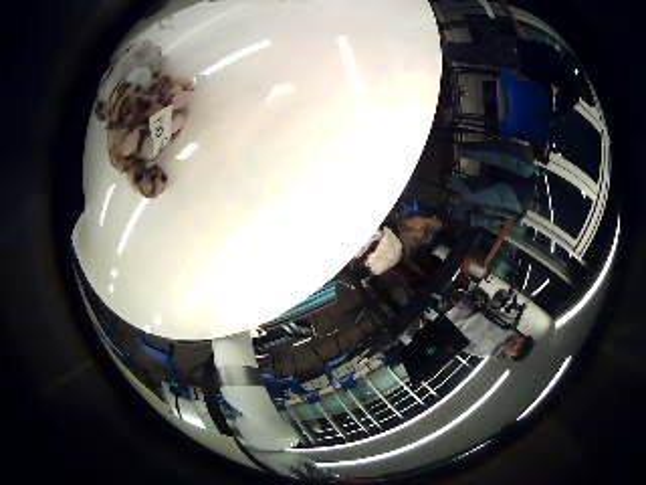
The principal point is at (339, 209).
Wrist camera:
Quick check: how far is the surface at (214,140) from the surface at (469,146)?
1. 2.789 m 2. 1.349 m
2
Would you say the surface at (424,122) sits under 0.46 m away from the camera?
1. No 2. Yes
2
So is the surface at (346,247) further from the camera than 0.12 m, would you say?
1. Yes 2. No
1
Does the surface at (455,285) appear deeper in the image than the surface at (437,178)?
1. Yes 2. No
2
